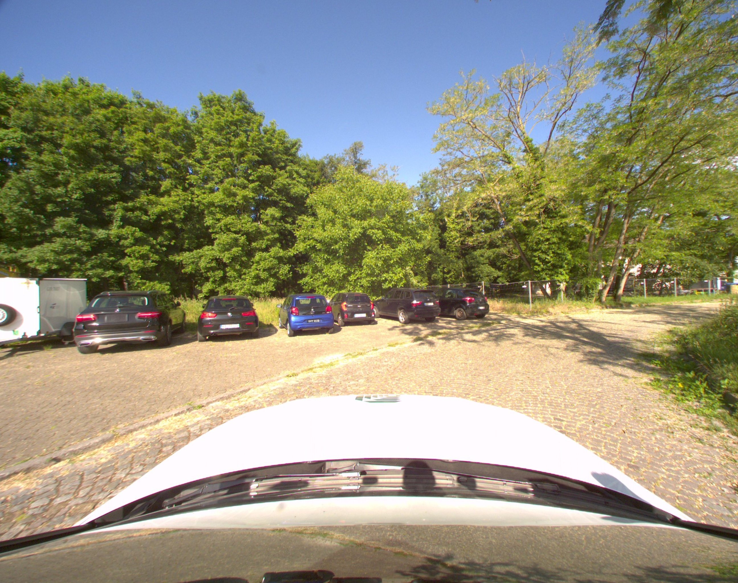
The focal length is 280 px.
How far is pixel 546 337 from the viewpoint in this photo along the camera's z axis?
28.2ft

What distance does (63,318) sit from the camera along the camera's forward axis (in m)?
8.49

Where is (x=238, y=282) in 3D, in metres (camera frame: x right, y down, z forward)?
(-10.47, -0.59, 21.36)

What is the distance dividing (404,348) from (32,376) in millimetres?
7536

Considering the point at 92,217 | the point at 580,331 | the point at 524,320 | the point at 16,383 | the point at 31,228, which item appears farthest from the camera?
the point at 92,217

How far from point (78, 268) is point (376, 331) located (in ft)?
57.1

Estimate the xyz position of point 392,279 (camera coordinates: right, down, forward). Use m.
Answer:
(1.38, -0.72, 20.58)

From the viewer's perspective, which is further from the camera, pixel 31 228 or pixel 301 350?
pixel 31 228

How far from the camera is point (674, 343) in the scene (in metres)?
7.20

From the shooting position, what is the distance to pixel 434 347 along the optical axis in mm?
7432

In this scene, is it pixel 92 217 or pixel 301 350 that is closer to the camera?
pixel 301 350

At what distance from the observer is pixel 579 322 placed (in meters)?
11.9

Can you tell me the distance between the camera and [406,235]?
2072cm

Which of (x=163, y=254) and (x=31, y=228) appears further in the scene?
(x=163, y=254)

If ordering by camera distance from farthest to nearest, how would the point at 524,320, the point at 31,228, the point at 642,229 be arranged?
the point at 642,229, the point at 31,228, the point at 524,320

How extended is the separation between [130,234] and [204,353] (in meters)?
15.7

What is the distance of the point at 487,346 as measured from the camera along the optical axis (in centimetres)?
736

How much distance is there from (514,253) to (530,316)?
86.6 ft

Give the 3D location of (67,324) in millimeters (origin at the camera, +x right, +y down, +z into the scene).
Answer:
(-9553, 1072, 8603)

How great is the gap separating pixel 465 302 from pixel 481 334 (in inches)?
178

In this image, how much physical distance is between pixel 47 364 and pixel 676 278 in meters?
42.6

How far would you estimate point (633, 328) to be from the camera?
10215 mm

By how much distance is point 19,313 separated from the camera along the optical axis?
733 cm
